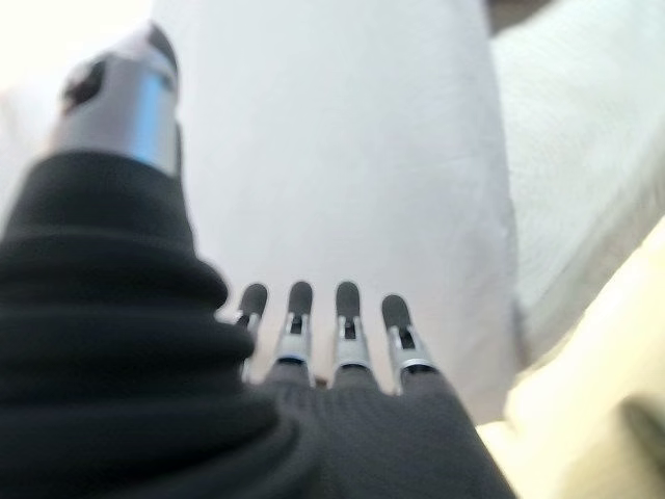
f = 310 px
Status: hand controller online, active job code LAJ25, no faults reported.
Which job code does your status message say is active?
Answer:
The active job code is LAJ25.
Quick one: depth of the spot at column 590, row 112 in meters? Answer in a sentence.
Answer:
I'd say 0.336 m.
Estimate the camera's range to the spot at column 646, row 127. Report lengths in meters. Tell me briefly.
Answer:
About 0.339 m from the camera.
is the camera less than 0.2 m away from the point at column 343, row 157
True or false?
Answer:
False.
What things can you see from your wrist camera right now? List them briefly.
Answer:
Robotic fingers, black ribbed sleeve, pale flat surface, cream-coloured material
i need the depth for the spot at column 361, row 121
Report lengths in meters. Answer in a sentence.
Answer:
That's 0.328 m.
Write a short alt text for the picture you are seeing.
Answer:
Robot hand reaching over a pale surface
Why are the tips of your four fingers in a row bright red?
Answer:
They aren't red; they're dark grey or black.
